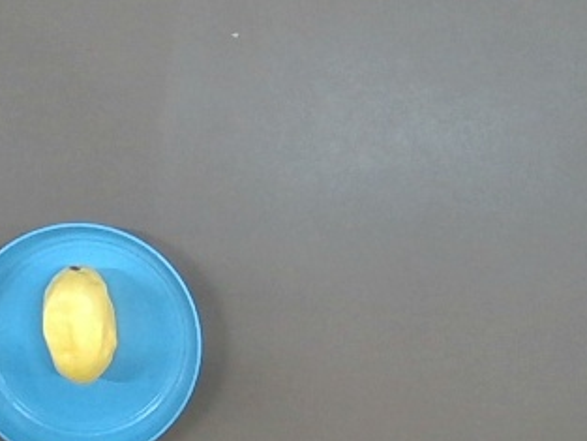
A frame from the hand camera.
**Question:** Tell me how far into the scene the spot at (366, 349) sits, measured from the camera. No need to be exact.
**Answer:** 616mm.

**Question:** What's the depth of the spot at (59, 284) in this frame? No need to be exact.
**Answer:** 549mm.

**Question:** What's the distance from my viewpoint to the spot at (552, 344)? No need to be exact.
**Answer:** 625mm.

